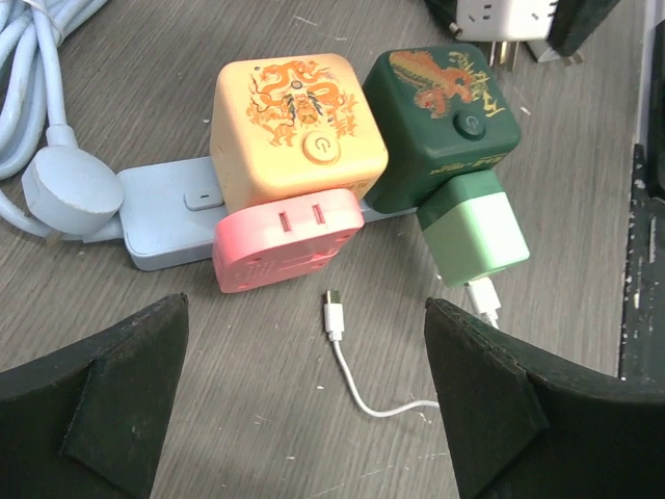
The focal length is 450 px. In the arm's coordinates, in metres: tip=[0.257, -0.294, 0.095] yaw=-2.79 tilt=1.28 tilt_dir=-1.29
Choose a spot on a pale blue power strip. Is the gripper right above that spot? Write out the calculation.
Pale blue power strip: at (171, 212)
Spot straight below the gripper: (270, 349)
Gap right in the image ~ -0.052 m
Gap up in the image ~ 0.053 m
Image right, in the arm's axes = (cos(yaw), sin(yaw)) = (cos(-2.79), sin(-2.79)) = (-0.939, -0.344)
Image up, in the arm's axes = (-sin(yaw), cos(yaw)) = (0.344, -0.939)
Move = gap right * image right + gap up * image up = -0.052 * (-0.939, -0.344) + 0.053 * (0.344, -0.939) = (0.067, -0.032) m
Goal = tip + move = (0.257, -0.294) + (0.067, -0.032) = (0.324, -0.326) m
Distance to move = sqrt(0.067**2 + (-0.032)**2) = 0.074 m
Lined up (within 0.02 m)? 0.074 >= 0.02, so no
